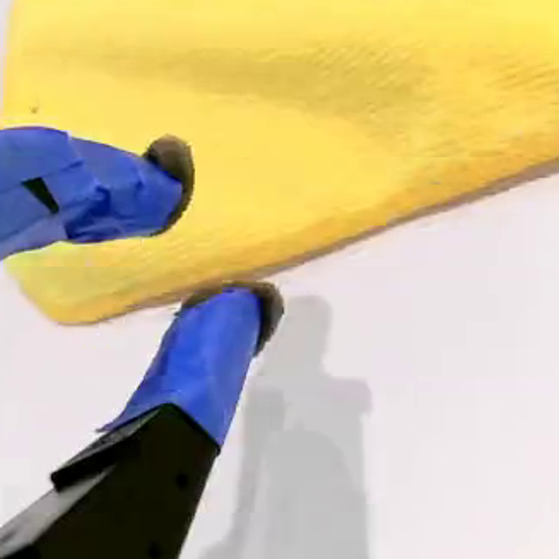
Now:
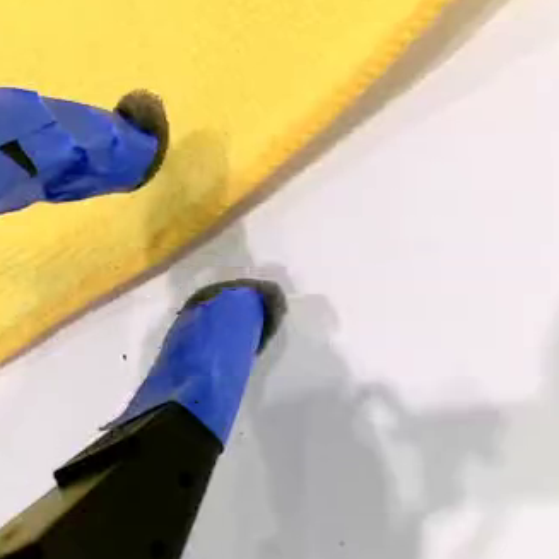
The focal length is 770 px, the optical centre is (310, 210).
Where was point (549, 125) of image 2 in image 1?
out of view
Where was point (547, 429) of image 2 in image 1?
out of view
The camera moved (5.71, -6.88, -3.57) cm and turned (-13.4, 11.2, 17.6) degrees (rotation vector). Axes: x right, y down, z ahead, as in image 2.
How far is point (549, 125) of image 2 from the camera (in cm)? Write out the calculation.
Match in image 1: out of view, so can't triangulate
Estimated depth ≈ 13.5 cm
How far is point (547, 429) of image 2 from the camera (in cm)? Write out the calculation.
Match in image 1: out of view, so can't triangulate
Estimated depth ≈ 13.6 cm
